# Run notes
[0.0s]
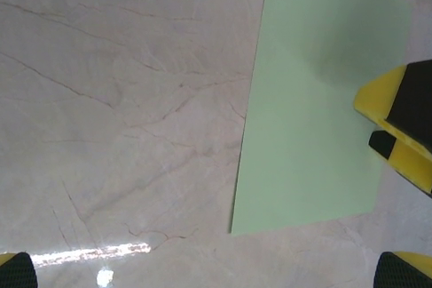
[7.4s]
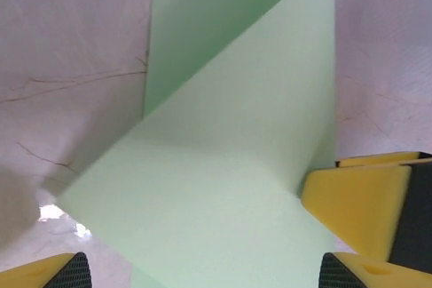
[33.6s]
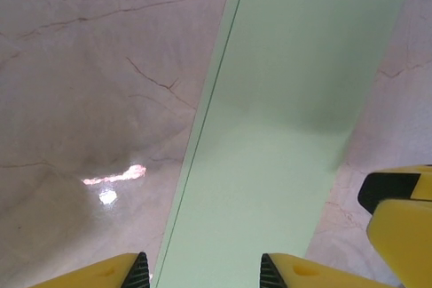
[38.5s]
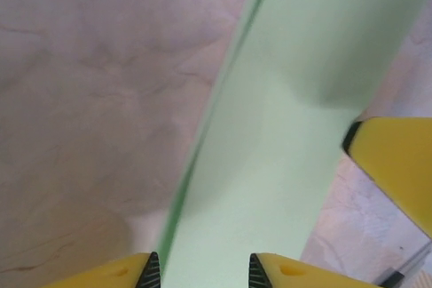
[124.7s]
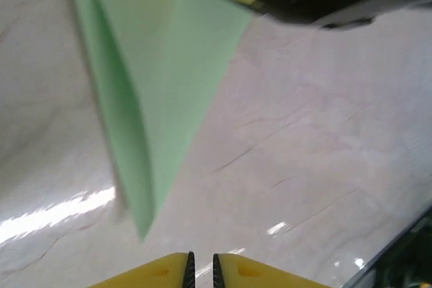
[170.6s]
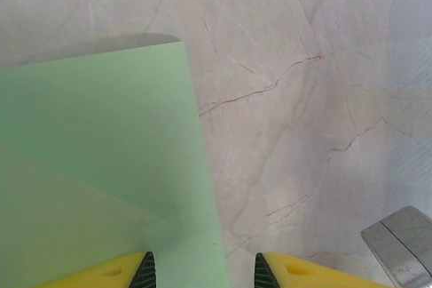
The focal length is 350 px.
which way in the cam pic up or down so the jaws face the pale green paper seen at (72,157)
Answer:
up
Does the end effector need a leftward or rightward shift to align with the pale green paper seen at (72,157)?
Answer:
left
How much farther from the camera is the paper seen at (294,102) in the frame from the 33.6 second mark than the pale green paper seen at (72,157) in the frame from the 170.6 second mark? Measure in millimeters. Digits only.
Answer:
60
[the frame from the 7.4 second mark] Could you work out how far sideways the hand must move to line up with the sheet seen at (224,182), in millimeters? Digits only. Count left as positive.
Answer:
-8
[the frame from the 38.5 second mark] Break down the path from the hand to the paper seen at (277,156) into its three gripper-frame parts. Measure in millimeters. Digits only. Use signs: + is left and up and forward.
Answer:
(-27, 11, 44)
